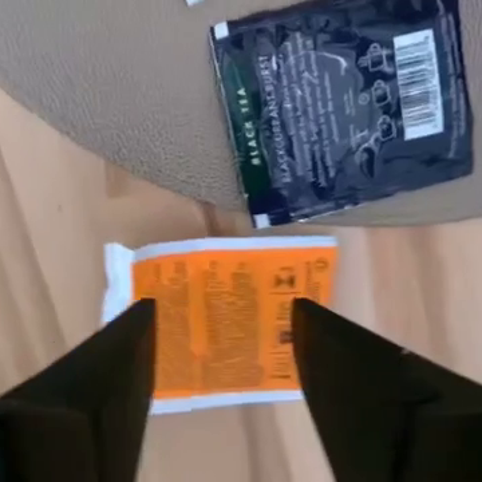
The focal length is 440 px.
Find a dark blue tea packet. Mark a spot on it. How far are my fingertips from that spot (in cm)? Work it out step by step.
Where the fingertips would meet: pixel (227, 320), depth ≈ 11.0 cm
Dark blue tea packet: pixel (339, 68), depth ≈ 13.1 cm
Forward = object depth - fingertip depth = 13.1 - 11.0 = 2.1 cm
Right of the fingertips ≈ 3.6 cm
Down from the fingertips ≈ -7.2 cm
Straight-line distance = √(forward² + right² + down²) = √(2.1² + 3.6² + (-7.2)²) = 8.3 cm
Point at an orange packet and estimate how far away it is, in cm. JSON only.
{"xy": [224, 281], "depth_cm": 14.3}
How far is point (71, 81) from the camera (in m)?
0.13
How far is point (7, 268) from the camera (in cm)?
14.9
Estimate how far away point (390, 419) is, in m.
0.06
